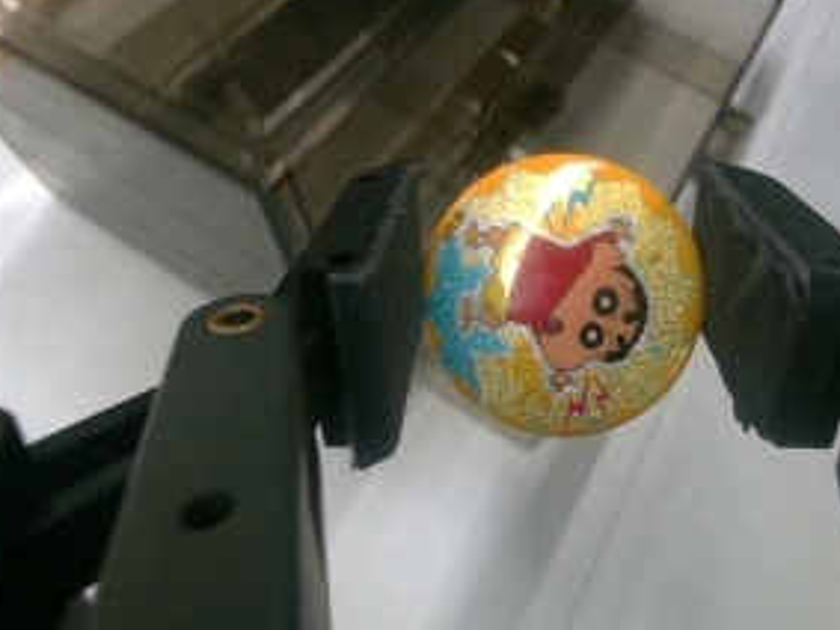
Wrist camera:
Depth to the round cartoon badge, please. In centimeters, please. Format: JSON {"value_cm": 9.0}
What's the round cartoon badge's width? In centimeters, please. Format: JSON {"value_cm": 4.0}
